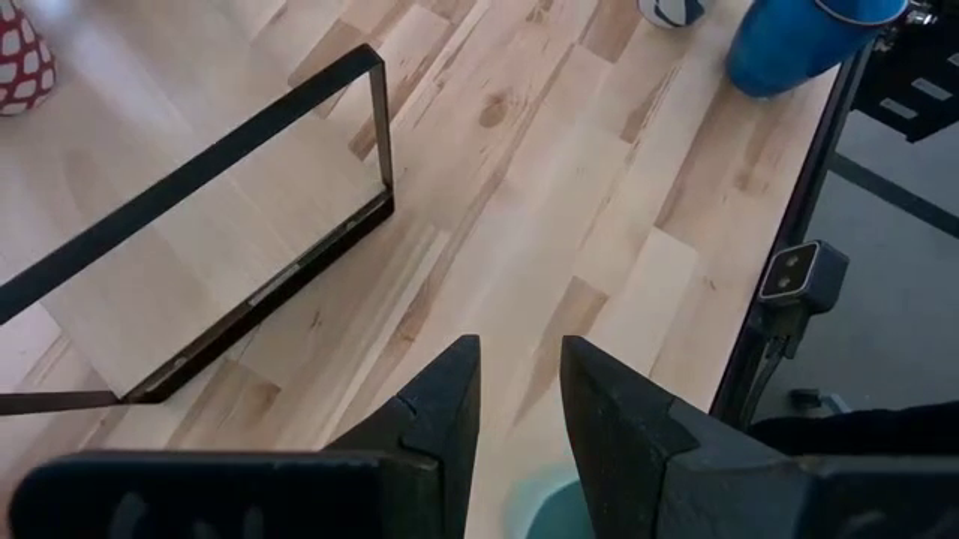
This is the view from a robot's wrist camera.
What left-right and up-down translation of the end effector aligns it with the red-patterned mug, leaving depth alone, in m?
0.283m to the left; 0.072m up.
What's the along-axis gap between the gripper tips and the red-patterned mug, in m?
About 0.215m.
